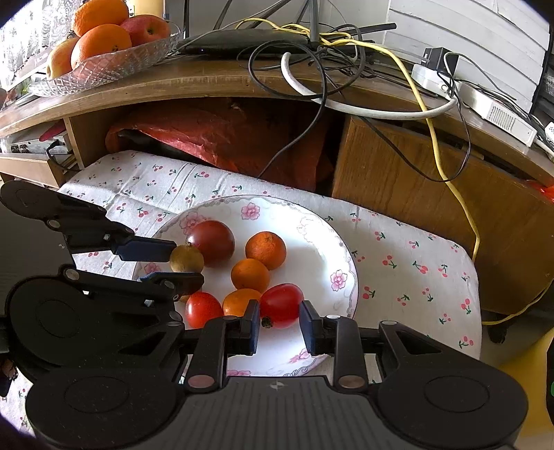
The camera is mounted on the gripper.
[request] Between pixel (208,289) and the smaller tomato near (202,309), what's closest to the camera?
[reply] the smaller tomato near (202,309)
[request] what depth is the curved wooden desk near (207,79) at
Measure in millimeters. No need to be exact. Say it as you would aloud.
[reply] two hundred three millimetres
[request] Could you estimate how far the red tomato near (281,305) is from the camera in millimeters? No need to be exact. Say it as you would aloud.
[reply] one hundred fifty-six millimetres
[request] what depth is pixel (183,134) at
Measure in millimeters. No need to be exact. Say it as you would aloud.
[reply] three hundred fifteen millimetres
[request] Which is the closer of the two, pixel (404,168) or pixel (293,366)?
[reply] pixel (293,366)
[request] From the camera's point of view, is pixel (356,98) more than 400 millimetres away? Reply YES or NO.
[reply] NO
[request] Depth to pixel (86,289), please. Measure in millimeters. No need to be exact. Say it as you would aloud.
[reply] eighty-eight millimetres
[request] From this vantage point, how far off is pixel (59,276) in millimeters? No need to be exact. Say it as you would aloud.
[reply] seventy-nine millimetres
